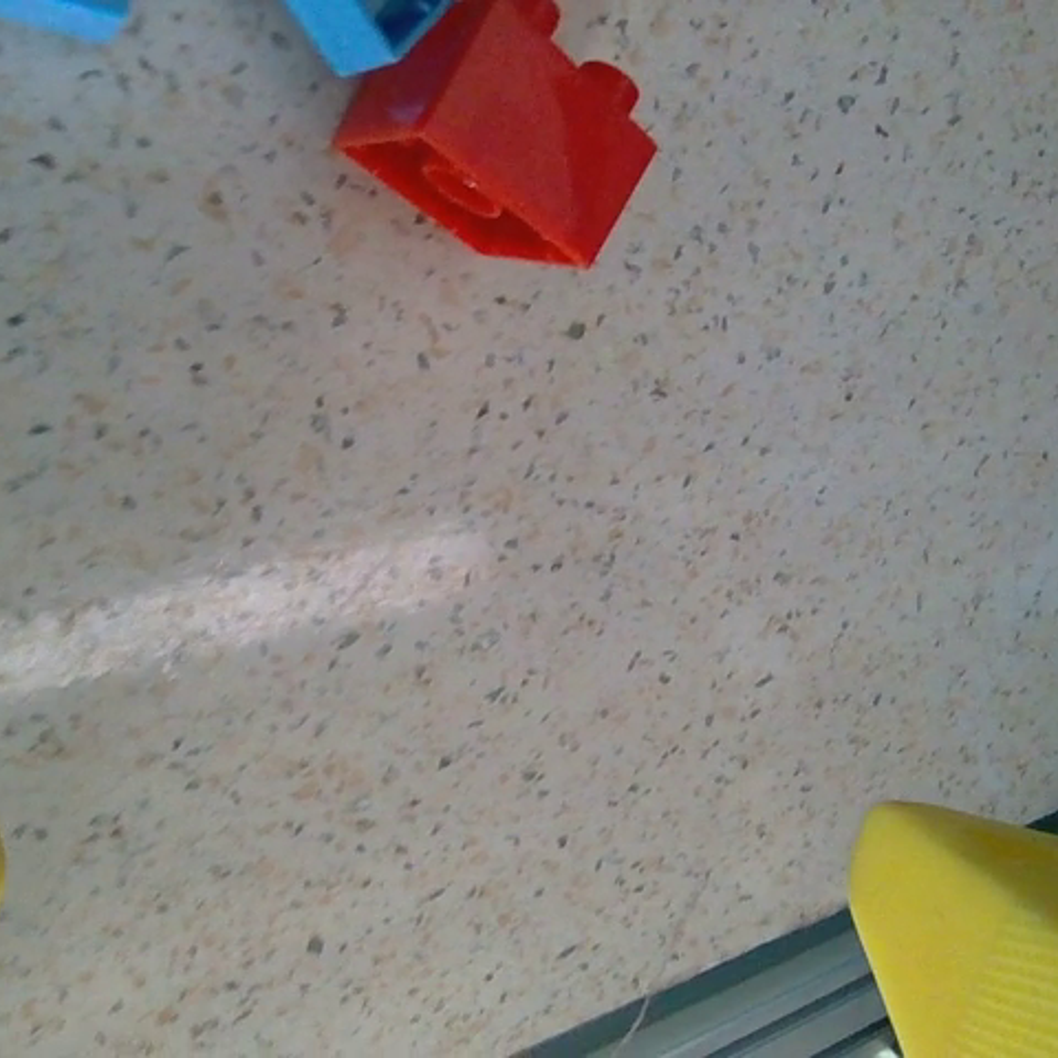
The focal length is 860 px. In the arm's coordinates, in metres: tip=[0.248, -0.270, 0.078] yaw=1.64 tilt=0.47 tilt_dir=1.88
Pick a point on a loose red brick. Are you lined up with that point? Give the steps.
Loose red brick: at (497, 131)
Spot straight below the gripper: (253, 604)
Offset right in the image ≈ 0.027 m
Offset up in the image ≈ 0.073 m
Image right, in the arm's axes = (cos(yaw), sin(yaw)) = (cos(1.64), sin(1.64)) = (-0.069, 0.998)
Image up, in the arm's axes = (-sin(yaw), cos(yaw)) = (-0.998, -0.069)
Move = offset right × image right + offset up × image up = 0.027 × (-0.069, 0.998) + 0.073 × (-0.998, -0.069) = (-0.075, 0.022) m
New position = tip + move = (0.248, -0.270) + (-0.075, 0.022) = (0.173, -0.248) m
Length of the move = √((-0.075)² + 0.022²) = 0.078 m
Lined up (within 0.02 m)? 0.078 ≥ 0.02, so no
